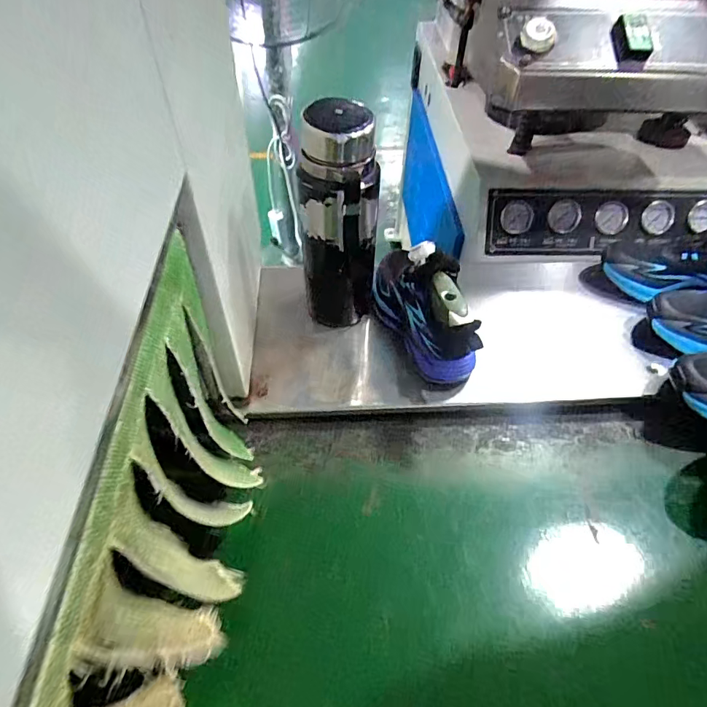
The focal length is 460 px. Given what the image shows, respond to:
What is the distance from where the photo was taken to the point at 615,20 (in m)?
0.528

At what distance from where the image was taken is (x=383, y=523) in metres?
0.444

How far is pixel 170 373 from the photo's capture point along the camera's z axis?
12.43 inches

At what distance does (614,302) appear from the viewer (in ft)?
2.028

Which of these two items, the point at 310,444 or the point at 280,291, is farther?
the point at 280,291

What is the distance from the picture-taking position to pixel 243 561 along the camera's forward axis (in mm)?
431

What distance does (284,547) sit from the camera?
43.9 centimetres

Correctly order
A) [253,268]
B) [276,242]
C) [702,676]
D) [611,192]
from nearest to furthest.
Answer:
[702,676] < [253,268] < [611,192] < [276,242]

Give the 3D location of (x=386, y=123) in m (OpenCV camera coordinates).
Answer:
(0.186, -1.291, 2.591)

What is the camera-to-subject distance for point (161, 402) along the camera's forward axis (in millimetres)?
275

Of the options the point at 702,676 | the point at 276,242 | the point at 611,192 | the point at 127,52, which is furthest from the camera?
the point at 276,242

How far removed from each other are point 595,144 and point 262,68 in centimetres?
81.6

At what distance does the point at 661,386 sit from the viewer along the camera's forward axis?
526 millimetres

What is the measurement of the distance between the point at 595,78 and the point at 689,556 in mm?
502

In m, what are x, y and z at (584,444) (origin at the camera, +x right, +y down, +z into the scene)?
(0.253, 0.100, 0.507)

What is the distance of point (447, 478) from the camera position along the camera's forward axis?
47.2 centimetres

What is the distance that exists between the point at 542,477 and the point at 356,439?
198mm

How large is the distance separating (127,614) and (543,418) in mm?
437

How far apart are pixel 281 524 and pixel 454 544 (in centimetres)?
16.6

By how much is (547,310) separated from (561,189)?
23.4 cm

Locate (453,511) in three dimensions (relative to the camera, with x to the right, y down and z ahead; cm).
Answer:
(9.7, 15.3, 44.8)

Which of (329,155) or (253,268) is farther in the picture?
(253,268)

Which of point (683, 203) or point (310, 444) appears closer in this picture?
point (310, 444)
